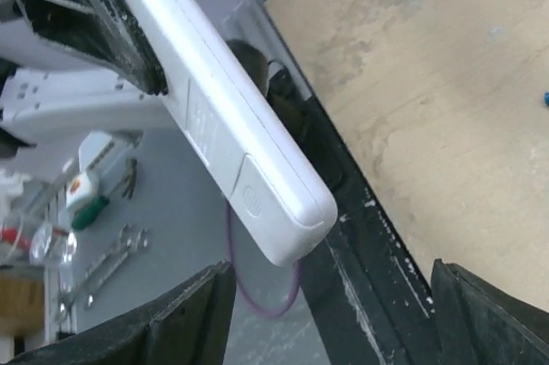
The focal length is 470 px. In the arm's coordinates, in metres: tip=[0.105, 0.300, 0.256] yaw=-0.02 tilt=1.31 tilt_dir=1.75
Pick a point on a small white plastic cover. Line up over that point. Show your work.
Small white plastic cover: at (272, 187)
Going straight down, the gripper lands at: (541, 330)
Offset right in the image: about -0.007 m
Offset up in the image: about 0.020 m
Image right, in the arm's axes = (cos(yaw), sin(yaw)) = (cos(-0.02), sin(-0.02)) = (1.000, -0.020)
Image up, in the arm's axes = (-sin(yaw), cos(yaw)) = (0.020, 1.000)
Move = offset right * image right + offset up * image up = -0.007 * (1.000, -0.020) + 0.020 * (0.020, 1.000) = (-0.007, 0.020) m
Goal = tip + move = (0.105, 0.300) + (-0.007, 0.020) = (0.098, 0.320) m
Distance to move = sqrt((-0.007)^2 + 0.020^2) = 0.021 m
Already lined up (within 0.02 m)? 0.021 >= 0.02, so no
